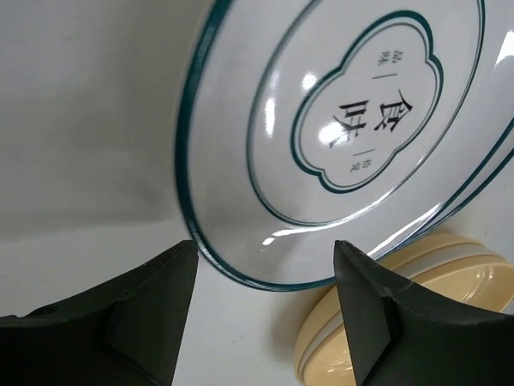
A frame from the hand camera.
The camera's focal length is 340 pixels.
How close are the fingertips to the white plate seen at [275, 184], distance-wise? 3.1 centimetres
